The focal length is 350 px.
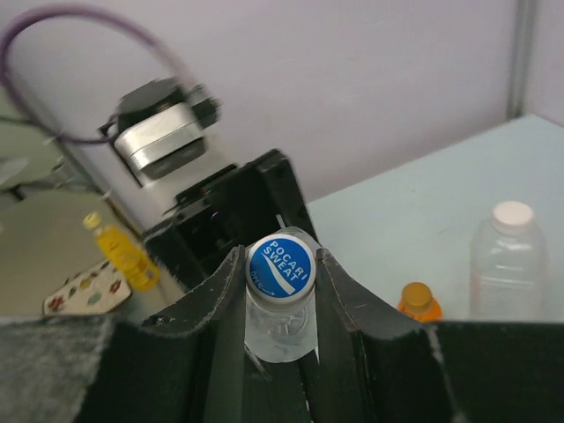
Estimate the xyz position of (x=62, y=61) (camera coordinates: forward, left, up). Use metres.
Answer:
(0.636, 0.418, 0.285)

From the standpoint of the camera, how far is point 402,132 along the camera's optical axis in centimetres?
88.2

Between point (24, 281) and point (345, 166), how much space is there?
919 mm

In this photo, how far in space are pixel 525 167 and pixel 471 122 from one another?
0.751ft

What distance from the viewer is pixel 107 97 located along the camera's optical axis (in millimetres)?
690

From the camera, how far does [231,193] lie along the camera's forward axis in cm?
24.3

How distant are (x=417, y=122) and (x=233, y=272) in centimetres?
87.6

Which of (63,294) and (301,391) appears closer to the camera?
(301,391)

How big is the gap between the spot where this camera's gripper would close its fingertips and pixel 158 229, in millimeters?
111

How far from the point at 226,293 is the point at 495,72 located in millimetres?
981

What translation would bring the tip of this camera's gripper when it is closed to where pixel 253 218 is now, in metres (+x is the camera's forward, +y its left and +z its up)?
(0.109, 0.023, 0.013)

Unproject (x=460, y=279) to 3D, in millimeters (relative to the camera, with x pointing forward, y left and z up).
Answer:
(590, -301, -114)

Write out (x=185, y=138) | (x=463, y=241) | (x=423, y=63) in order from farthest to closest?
(x=423, y=63)
(x=463, y=241)
(x=185, y=138)

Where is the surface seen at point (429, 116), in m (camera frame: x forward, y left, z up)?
(0.870, -0.365, 0.247)

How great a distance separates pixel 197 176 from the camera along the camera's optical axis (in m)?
0.237

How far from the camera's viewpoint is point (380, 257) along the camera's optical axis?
682mm

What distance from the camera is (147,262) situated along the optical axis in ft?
2.712

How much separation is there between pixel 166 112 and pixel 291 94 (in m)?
0.608

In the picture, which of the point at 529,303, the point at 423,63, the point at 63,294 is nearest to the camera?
the point at 529,303

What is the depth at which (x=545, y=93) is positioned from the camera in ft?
2.637

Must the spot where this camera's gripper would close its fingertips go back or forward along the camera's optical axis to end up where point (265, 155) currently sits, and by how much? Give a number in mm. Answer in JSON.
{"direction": "forward", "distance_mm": 93}

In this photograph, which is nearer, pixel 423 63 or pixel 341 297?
pixel 341 297

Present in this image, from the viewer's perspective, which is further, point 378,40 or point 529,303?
point 378,40

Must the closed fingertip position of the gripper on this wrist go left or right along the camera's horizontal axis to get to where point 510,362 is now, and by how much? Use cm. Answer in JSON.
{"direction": "right", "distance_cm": 2.2}

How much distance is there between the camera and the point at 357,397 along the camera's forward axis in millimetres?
62

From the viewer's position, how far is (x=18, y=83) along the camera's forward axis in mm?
632

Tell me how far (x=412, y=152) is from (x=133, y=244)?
2.444 ft
